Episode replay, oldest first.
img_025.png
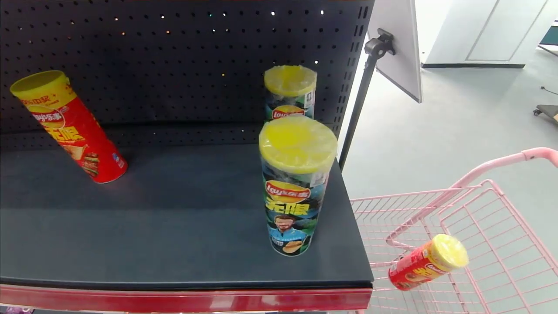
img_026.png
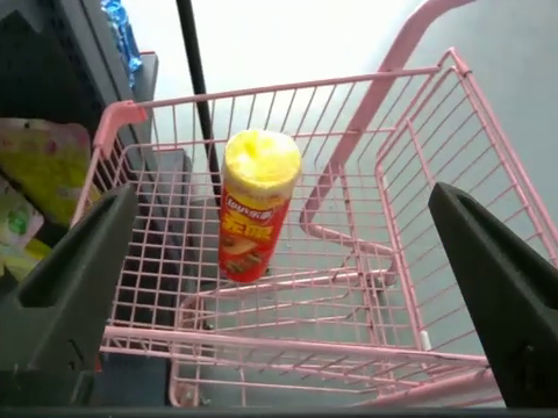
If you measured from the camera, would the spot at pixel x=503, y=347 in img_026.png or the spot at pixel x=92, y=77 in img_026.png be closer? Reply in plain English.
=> It's the spot at pixel x=503, y=347 in img_026.png.
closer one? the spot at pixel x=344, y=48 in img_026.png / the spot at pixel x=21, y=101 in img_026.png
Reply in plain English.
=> The spot at pixel x=21, y=101 in img_026.png is closest.
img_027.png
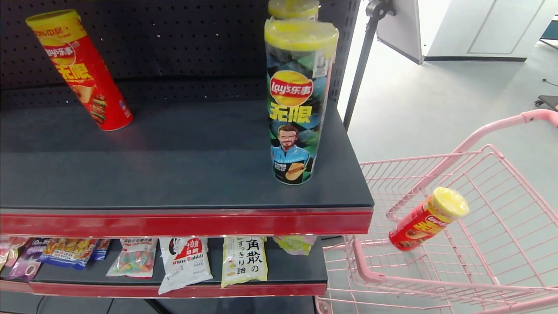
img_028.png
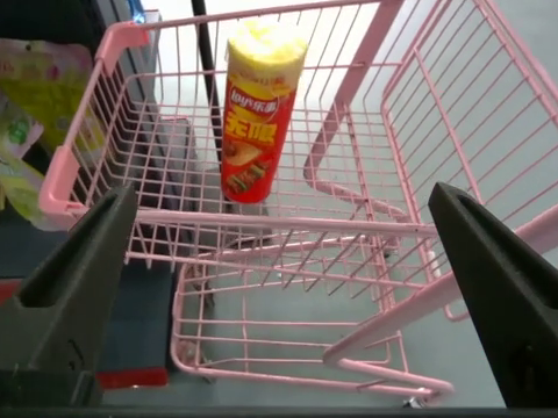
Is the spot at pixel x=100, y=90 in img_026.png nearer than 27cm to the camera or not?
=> No.
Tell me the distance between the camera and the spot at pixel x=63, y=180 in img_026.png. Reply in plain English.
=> Somewhere near 53.2cm.
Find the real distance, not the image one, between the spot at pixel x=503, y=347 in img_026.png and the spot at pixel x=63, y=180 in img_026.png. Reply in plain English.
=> Close to 57.9cm.
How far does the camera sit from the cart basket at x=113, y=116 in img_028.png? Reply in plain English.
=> 48.9cm, roughly.
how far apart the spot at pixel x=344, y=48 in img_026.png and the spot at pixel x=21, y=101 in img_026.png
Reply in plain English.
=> Looks like 168.4cm.
